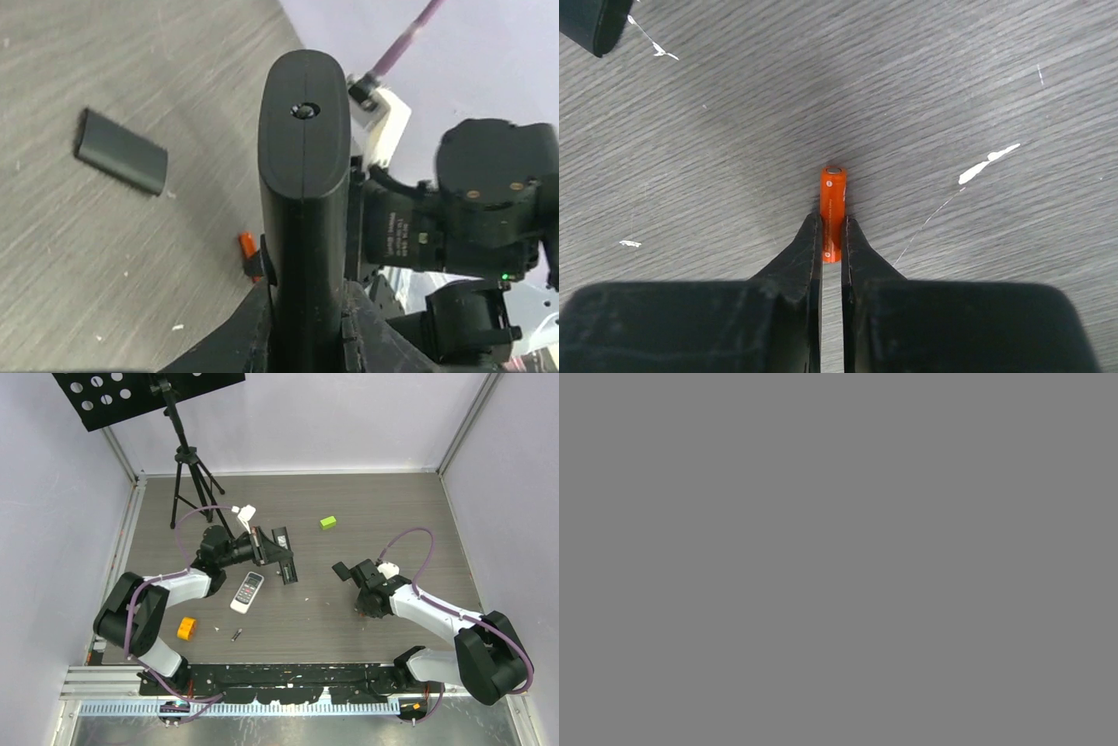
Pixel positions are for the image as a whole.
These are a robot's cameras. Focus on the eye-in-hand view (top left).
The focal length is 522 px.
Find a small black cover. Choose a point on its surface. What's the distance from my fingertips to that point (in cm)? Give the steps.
Where the fingertips would meet: pixel (303, 289), depth: about 14.9 cm
Small black cover: pixel (122, 151), depth: about 33.7 cm
Ahead = object depth - fingertip depth = 33.7 - 14.9 = 18.8 cm
Right of the fingertips: about -12.2 cm
Down from the fingertips: about -6.6 cm
Distance = sqrt(ahead^2 + right^2 + down^2) = sqrt(18.8^2 + (-12.2)^2 + (-6.6)^2) = 23.4 cm
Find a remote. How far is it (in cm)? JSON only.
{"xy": [303, 164], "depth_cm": 8.0}
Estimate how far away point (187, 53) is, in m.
0.447
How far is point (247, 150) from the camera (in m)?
0.483
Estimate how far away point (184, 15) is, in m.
0.463
